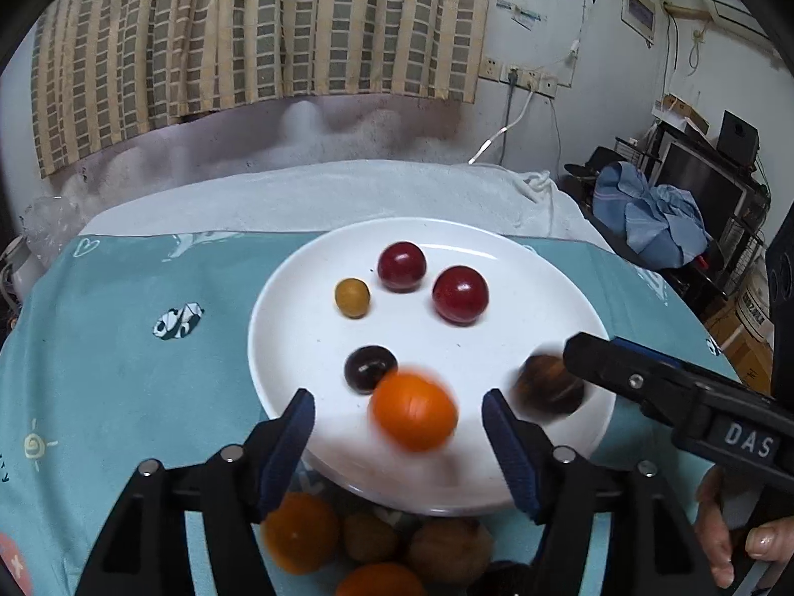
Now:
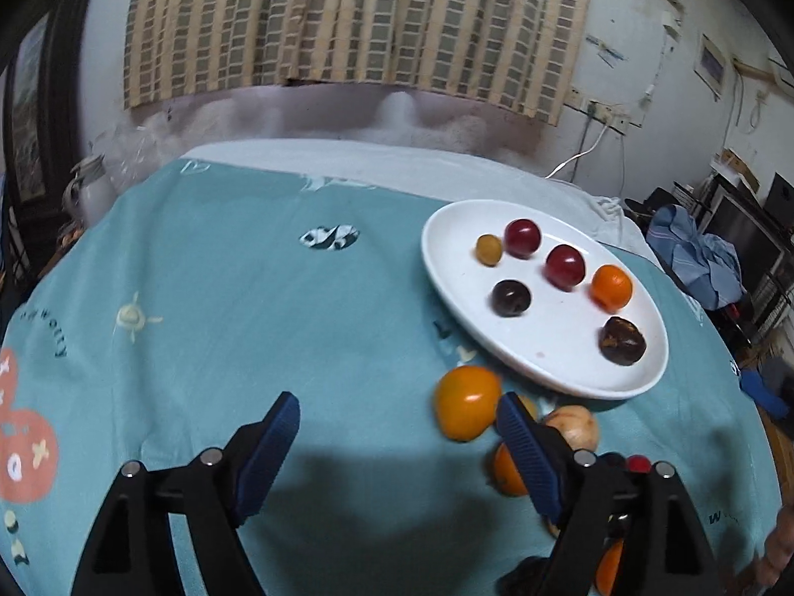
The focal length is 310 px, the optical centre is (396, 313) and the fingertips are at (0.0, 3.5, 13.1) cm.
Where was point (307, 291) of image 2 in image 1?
[153, 398]
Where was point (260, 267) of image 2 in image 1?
[122, 369]
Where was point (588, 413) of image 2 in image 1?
[468, 535]
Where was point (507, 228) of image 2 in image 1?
[381, 258]
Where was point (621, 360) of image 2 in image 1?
[544, 417]
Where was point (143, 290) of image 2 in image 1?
[41, 410]
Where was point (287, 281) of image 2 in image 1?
[138, 388]
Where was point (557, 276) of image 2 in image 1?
[450, 310]
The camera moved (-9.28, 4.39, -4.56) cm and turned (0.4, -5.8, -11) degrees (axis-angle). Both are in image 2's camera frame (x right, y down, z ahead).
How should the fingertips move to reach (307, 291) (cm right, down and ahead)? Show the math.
Same point in image 1: (153, 398)
Lens distortion: too large to triangulate
Estimated depth ≈ 22.1 cm
Right of the camera ≈ -6.5 cm
Down from the camera ≈ -1.6 cm
Offset = (right, down, depth) − fingertips = (-6.5, -1.6, 22.1) − (0.0, 3.5, 13.1) = (-6.5, -5.1, 9.0) cm
Between the fingers? no
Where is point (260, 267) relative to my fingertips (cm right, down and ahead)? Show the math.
Same point in image 1: (122, 369)
Lens distortion: too large to triangulate
Estimated depth ≈ 23.2 cm
Right of the camera ≈ -11.0 cm
Down from the camera ≈ -3.7 cm
Offset = (right, down, depth) − fingertips = (-11.0, -3.7, 23.2) − (0.0, 3.5, 13.1) = (-11.0, -7.2, 10.1) cm
Between the fingers? no
